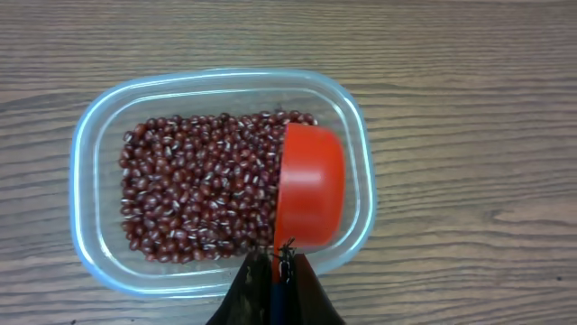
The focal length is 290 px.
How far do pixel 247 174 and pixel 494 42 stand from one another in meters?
0.27

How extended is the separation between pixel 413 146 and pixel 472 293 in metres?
0.13

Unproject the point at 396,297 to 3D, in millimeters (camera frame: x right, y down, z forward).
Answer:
(86, 107, 228)

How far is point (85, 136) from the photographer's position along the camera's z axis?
0.483 feet

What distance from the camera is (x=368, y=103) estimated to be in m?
0.25

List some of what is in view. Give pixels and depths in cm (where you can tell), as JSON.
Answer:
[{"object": "clear container", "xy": [86, 134]}, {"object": "red-brown beans", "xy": [198, 189], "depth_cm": 17.6}, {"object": "red scoop", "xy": [311, 185]}]

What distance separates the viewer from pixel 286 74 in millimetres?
167

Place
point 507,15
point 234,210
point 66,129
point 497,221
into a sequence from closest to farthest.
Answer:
point 234,210 < point 66,129 < point 497,221 < point 507,15

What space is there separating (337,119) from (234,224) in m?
0.09

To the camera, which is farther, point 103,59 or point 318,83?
point 103,59

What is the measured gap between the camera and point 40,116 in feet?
0.70

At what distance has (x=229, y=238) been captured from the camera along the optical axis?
0.17 metres

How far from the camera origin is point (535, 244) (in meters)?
0.25

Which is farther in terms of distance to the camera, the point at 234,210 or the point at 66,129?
the point at 66,129

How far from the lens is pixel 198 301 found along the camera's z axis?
209mm

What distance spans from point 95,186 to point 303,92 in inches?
4.91

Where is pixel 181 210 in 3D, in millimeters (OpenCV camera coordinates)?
(-62, 29, 173)

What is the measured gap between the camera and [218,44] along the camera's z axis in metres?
0.24
